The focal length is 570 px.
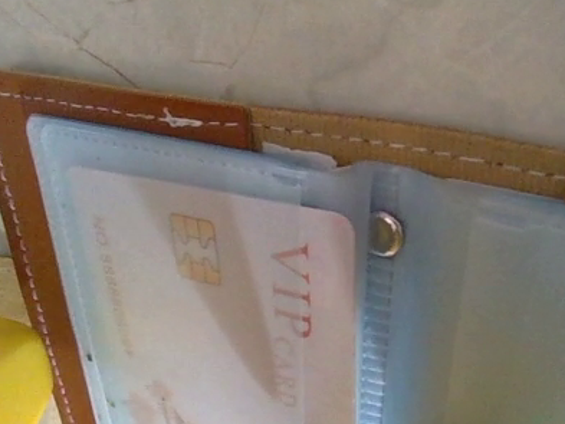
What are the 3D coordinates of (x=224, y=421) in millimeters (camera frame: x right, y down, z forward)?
(-11, 41, 108)

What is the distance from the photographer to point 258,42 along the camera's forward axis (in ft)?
0.275

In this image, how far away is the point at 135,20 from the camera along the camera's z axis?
0.092 meters

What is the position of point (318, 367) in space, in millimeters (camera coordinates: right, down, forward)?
(6, 26, 92)

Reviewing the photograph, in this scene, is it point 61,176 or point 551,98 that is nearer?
point 551,98

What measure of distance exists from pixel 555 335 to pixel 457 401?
0.020m

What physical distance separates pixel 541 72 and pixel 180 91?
0.177ft

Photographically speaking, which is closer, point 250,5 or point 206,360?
point 250,5

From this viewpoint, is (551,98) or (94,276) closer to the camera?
(551,98)

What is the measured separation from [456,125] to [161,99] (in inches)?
1.76

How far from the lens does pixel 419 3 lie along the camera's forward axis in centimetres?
7.1

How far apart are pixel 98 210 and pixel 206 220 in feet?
0.075

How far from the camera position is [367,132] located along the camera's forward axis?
3.09 inches

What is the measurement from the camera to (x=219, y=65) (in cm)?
8.8

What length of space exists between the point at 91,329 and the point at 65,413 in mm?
32

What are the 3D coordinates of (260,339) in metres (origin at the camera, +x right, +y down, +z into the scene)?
(-0.004, 0.022, 0.096)

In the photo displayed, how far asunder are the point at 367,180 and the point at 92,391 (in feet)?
0.274

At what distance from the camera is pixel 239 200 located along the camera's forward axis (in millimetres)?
88

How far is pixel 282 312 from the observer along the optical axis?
0.091m

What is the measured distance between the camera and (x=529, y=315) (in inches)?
2.96

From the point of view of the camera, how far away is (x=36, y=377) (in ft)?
0.367
